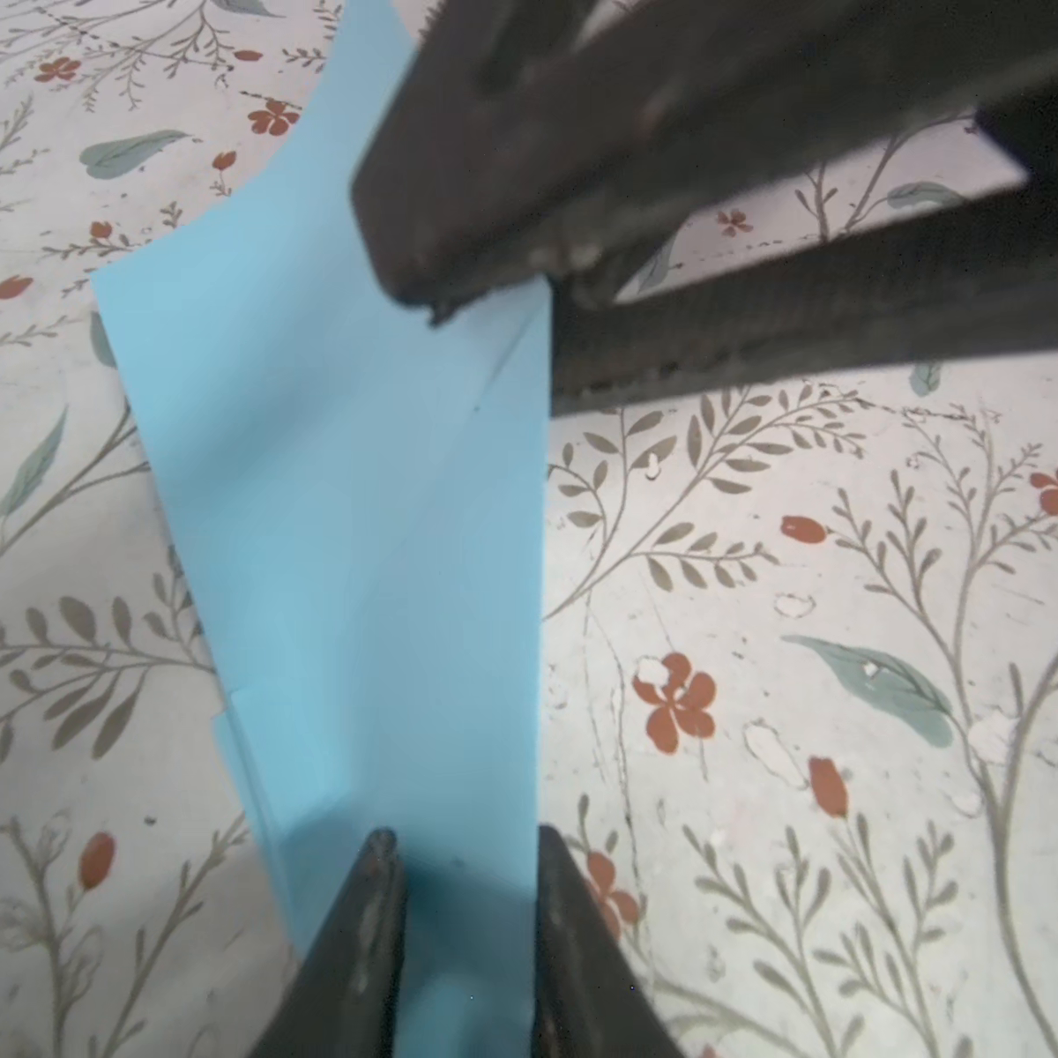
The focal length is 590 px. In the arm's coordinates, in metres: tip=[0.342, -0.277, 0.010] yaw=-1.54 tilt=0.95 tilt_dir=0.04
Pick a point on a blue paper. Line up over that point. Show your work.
Blue paper: pixel (340, 677)
Spot straight below the gripper: (465, 866)
Gap right in the image ≈ -0.022 m
Gap up in the image ≈ 0.029 m
Image right, in the arm's axes = (cos(yaw), sin(yaw)) = (cos(-1.54), sin(-1.54)) = (0.031, -1.000)
Image up, in the arm's axes = (-sin(yaw), cos(yaw)) = (1.000, 0.031)
Move = gap right · image right + gap up · image up = -0.022 · (0.031, -1.000) + 0.029 · (1.000, 0.031) = (0.028, 0.023) m
Goal = tip + move = (0.342, -0.277) + (0.028, 0.023) = (0.370, -0.254) m
Length of the move = √(0.028² + 0.023²) = 0.036 m
Lined up before the move (within 0.02 m)? 0.036 ≥ 0.02, so no
